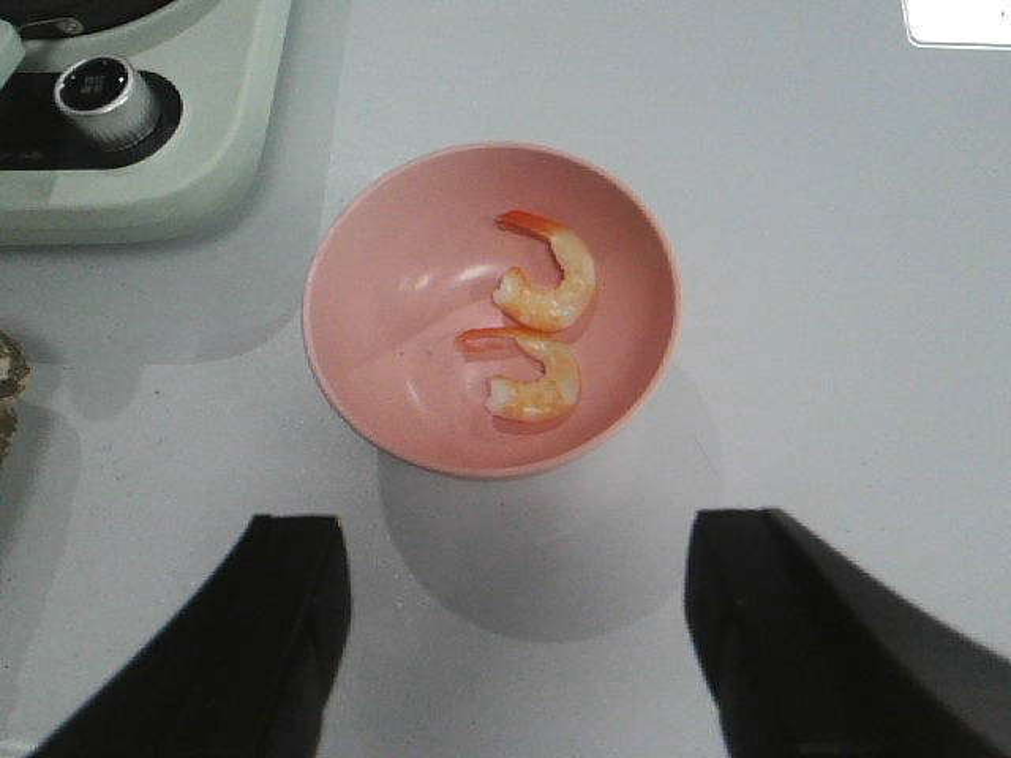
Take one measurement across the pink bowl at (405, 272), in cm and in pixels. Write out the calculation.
Physical size ≈ 13.2 cm
Opposite edges: (304, 311), (680, 311)
Size in pixels = 680 - 304 = 376 px
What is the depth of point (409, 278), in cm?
32.4
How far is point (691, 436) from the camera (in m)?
0.313
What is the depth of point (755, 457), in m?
0.307
